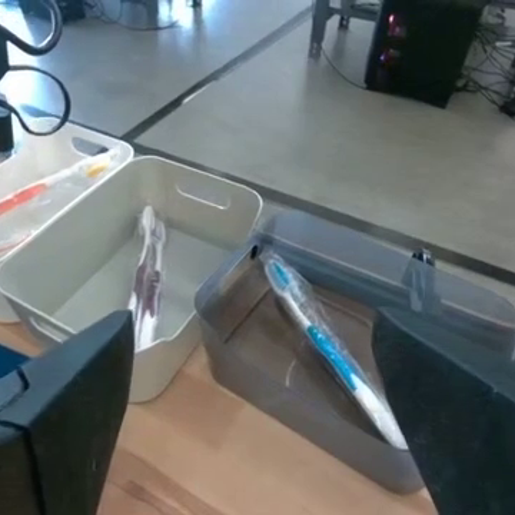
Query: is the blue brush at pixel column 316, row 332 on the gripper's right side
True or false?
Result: True
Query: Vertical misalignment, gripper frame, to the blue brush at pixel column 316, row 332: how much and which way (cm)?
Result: 12.9 cm down in the wrist view.
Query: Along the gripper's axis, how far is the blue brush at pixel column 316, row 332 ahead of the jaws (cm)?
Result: I'd say 22.1 cm.
